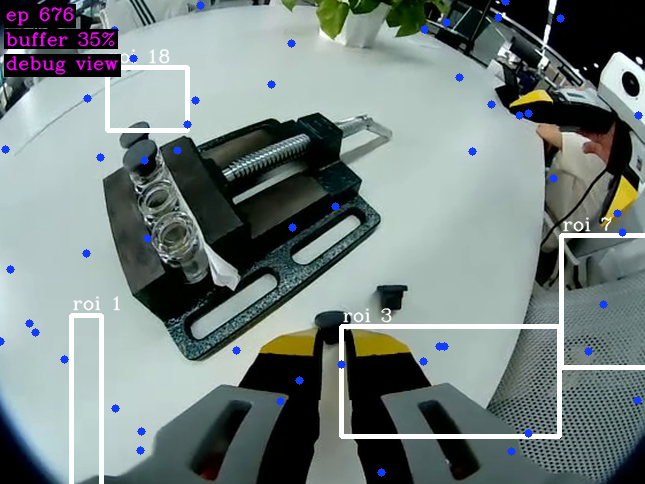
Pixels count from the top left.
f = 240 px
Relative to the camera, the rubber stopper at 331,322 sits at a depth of 12 cm.
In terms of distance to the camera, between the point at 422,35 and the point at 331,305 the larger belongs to the point at 422,35.
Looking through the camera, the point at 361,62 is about 36 cm away.
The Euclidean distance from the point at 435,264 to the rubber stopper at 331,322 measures 9 cm.
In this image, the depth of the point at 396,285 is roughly 14 cm.
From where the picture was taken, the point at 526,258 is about 19 cm away.
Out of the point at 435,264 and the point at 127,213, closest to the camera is the point at 127,213.
